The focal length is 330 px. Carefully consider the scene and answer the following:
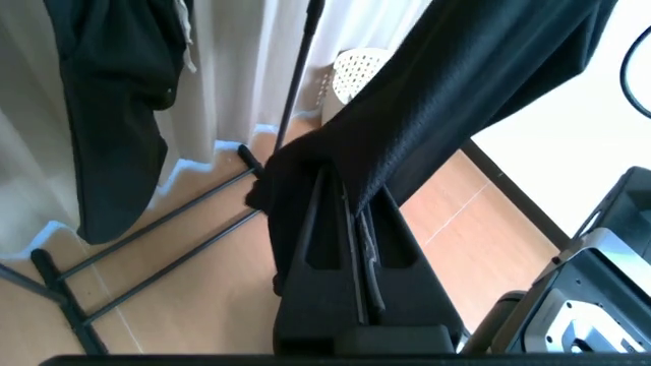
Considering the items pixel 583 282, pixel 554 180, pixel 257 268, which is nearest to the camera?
pixel 583 282

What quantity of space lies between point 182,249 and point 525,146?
1556 millimetres

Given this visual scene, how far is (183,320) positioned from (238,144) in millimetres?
727

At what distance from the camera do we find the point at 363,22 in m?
1.29

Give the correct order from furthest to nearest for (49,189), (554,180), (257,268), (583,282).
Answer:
(554,180)
(257,268)
(49,189)
(583,282)

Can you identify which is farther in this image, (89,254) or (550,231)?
(550,231)

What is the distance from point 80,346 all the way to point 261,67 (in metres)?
1.05

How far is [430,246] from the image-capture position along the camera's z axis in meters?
1.44

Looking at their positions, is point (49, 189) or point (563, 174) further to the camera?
point (563, 174)

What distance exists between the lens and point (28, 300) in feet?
3.30

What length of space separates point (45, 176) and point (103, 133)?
75.0 cm

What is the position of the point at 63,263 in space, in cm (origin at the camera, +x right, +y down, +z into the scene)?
(-85.5, 26.5, 107.8)

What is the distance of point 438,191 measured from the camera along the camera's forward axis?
5.278ft

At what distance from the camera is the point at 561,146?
55.87 inches

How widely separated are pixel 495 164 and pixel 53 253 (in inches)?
75.21

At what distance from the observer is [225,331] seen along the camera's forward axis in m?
1.09

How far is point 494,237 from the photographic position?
156.8 cm

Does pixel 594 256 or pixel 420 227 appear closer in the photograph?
pixel 594 256

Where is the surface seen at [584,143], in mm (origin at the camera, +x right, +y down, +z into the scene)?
(1082, -165, 1347)

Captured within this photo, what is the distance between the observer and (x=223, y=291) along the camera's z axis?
115.4cm

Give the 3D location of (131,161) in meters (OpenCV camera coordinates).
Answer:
(-0.236, -0.028, 0.406)

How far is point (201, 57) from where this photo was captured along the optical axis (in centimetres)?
92.2

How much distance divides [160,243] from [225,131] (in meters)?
0.50
